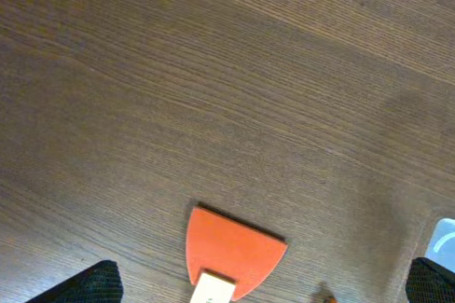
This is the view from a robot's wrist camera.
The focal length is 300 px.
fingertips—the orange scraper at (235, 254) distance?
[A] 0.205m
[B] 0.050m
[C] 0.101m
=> A
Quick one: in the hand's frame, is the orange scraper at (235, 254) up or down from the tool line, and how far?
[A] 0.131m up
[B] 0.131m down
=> B
